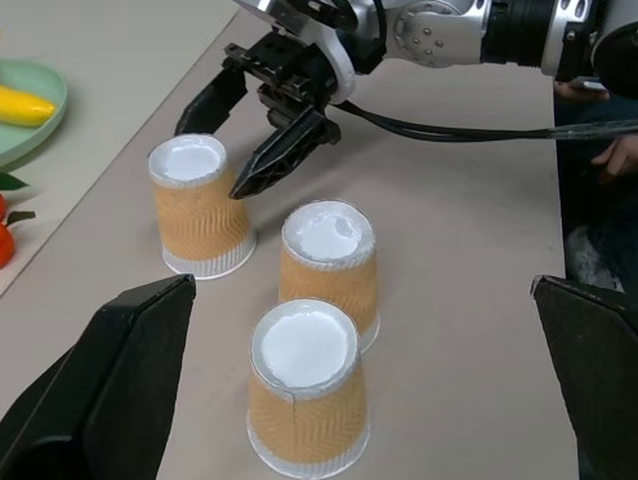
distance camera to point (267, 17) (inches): 12.8
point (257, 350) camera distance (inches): 9.3
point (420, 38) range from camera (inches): 14.0
